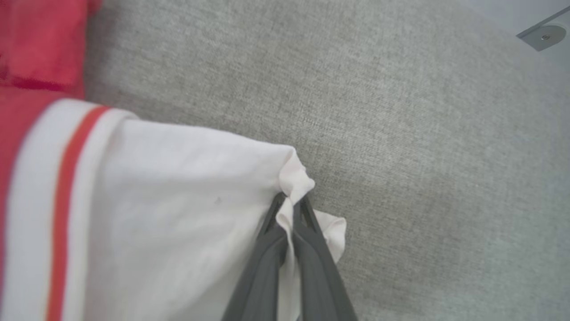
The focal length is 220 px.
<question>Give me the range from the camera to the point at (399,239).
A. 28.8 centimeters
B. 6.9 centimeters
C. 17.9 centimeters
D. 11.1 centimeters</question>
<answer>D.</answer>
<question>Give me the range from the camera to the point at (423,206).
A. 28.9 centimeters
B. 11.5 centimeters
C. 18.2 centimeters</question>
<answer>B.</answer>
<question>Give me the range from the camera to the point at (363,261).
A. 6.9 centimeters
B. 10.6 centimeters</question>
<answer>B.</answer>
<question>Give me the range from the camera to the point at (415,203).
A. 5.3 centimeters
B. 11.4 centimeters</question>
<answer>B.</answer>
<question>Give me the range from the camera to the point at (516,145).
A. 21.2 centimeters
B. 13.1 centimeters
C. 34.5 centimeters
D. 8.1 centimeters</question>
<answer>B.</answer>
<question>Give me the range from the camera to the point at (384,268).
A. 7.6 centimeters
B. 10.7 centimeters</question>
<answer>B.</answer>
